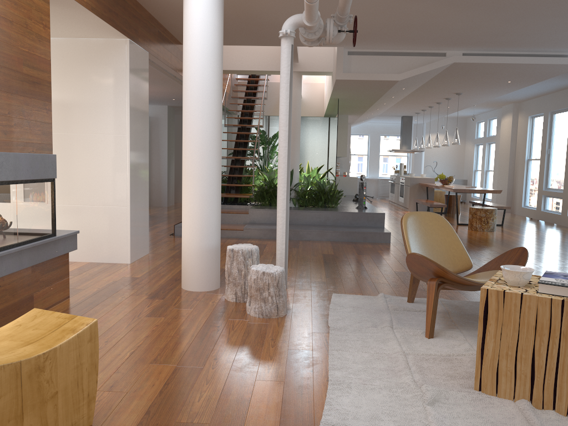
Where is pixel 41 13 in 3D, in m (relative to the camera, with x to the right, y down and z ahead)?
(-1.62, -1.34, 3.29)

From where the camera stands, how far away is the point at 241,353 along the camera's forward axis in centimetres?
279

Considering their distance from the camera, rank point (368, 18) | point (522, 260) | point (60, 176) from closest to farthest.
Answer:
point (522, 260) → point (60, 176) → point (368, 18)

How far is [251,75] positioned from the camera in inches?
453

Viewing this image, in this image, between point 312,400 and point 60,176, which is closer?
point 312,400

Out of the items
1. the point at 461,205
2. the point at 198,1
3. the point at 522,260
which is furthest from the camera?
the point at 461,205

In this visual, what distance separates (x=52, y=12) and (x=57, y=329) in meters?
3.19

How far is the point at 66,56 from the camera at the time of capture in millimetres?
4942

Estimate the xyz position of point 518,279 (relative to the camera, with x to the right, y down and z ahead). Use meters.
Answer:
(1.11, 0.32, 2.33)

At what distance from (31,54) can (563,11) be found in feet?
16.3

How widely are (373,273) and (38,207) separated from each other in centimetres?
309

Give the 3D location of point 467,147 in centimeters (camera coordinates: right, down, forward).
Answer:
(590, -212, 1584)

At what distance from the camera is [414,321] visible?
342cm

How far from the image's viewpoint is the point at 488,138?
14.0 meters

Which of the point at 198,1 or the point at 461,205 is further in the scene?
the point at 461,205

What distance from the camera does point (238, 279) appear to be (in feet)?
12.4

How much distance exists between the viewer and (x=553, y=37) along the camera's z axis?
6.06m

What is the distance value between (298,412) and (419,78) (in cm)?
630

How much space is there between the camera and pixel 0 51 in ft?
9.42

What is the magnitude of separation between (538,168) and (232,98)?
702 centimetres

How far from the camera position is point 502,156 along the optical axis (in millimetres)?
12641

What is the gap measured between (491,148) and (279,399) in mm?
13510

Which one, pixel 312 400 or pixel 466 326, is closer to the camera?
pixel 312 400
